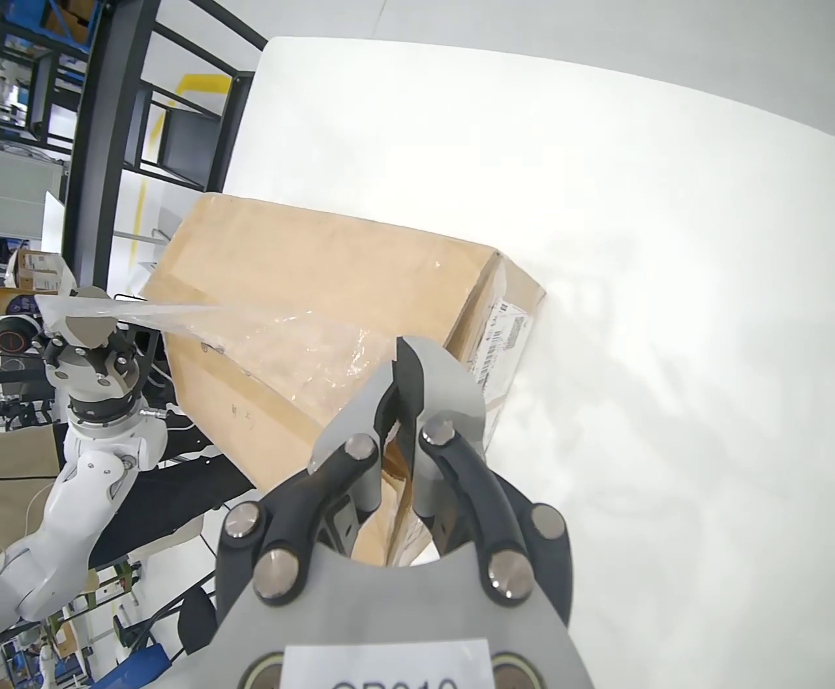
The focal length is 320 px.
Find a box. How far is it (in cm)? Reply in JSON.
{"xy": [331, 288], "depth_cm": 19.3}
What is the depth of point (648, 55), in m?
0.637
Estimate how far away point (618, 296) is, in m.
0.255
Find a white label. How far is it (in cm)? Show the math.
Pixel: (439, 663)
Edges: (283, 664), (490, 664)
Apparent size = 490 − 283 = 207 px
True size ≈ 3.1 cm
Depth = focal length × true size / apparent size = 320 × 3.1 / 207 = 4.8 cm
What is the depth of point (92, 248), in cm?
58.0
